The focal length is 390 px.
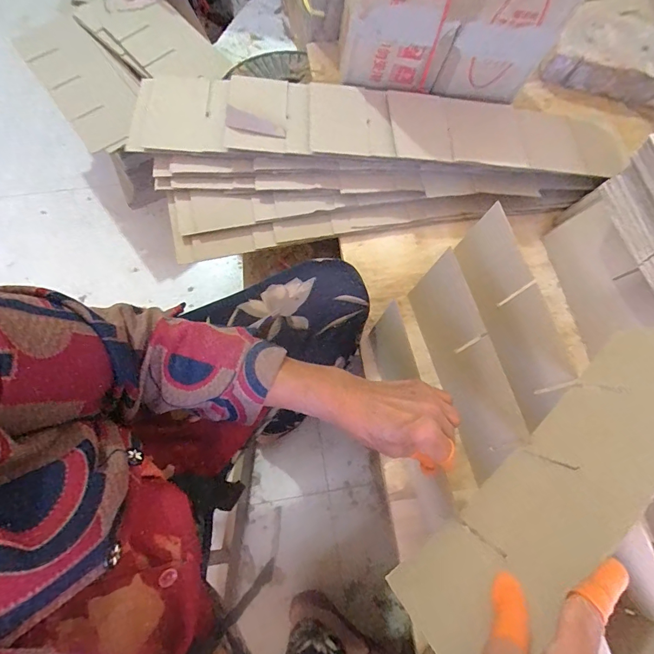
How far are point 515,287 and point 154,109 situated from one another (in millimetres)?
582

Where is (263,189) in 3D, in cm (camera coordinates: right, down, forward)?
(-8.9, -19.4, 55.6)

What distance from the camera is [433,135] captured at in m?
0.562

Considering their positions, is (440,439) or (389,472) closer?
(440,439)

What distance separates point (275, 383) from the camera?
348 mm

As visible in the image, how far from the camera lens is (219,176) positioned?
0.551 meters

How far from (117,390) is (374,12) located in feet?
1.751

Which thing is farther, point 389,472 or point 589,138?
point 589,138

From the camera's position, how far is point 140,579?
273 millimetres

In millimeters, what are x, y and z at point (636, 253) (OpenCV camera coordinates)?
(363, -87, 462)

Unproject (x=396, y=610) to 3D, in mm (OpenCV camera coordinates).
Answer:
(128, 528, 732)

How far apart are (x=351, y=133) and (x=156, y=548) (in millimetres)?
530

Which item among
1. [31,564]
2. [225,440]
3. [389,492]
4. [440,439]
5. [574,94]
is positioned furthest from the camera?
[574,94]

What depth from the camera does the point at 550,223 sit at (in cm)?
61.4

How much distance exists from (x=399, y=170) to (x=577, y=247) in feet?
0.914

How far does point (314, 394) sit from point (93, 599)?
0.204m

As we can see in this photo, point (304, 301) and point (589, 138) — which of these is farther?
point (589, 138)

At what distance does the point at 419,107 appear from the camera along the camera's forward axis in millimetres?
573

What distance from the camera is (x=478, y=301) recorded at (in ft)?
1.693

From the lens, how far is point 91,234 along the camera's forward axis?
938 millimetres

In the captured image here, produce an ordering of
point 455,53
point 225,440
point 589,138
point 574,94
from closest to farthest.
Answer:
1. point 225,440
2. point 455,53
3. point 589,138
4. point 574,94

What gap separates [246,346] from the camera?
360 mm

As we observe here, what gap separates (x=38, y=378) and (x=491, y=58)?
2.109ft
